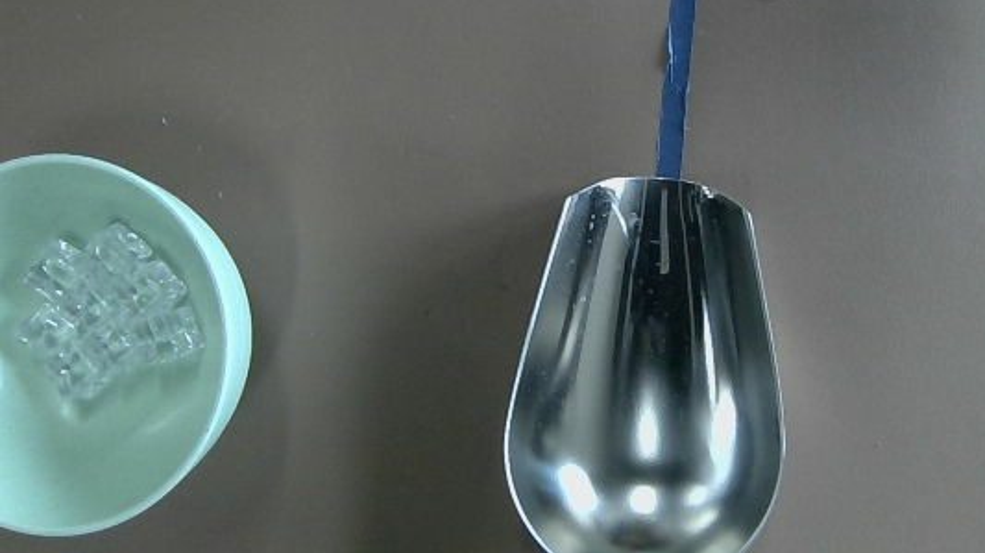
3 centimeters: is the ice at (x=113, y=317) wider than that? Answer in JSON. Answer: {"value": true}
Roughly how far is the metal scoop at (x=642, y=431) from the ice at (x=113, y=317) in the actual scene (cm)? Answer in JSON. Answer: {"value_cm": 22.4}
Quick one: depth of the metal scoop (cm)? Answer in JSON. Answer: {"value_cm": 30.4}
